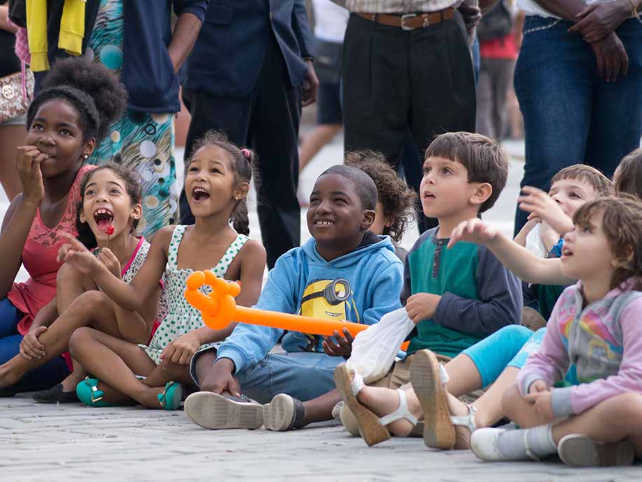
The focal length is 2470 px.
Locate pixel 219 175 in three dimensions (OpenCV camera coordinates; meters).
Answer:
(-0.40, -0.26, 9.79)

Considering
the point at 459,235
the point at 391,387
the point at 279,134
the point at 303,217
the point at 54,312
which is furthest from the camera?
the point at 303,217

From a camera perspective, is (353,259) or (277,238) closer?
(353,259)

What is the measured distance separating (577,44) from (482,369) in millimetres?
3102

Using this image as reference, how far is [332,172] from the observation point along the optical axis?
9332mm

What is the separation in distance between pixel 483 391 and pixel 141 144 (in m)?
3.54

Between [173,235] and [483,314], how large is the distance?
7.29 feet

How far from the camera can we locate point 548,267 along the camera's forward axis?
24.5 ft

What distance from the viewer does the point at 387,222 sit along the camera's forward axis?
1033 cm

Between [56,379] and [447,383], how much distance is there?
3.09 metres

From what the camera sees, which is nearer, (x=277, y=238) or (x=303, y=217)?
(x=277, y=238)

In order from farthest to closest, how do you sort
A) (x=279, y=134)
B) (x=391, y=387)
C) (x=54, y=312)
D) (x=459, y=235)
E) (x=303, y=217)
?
(x=303, y=217)
(x=279, y=134)
(x=54, y=312)
(x=391, y=387)
(x=459, y=235)

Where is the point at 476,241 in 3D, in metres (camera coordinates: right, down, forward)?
(0.45, 0.00, 7.08)

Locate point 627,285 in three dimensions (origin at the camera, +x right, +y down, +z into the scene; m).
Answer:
(0.83, 0.12, 6.72)

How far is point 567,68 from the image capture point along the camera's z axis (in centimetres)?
1033

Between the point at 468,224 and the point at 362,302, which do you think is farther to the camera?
the point at 362,302

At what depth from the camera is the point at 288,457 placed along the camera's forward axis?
23.0ft

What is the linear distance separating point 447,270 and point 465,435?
1.07 m

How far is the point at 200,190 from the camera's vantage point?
970cm

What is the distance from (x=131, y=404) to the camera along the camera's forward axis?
9.61 m

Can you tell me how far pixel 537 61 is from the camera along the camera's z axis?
34.4ft

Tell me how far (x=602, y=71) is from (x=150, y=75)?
6.67 feet

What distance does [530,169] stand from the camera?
34.4 ft
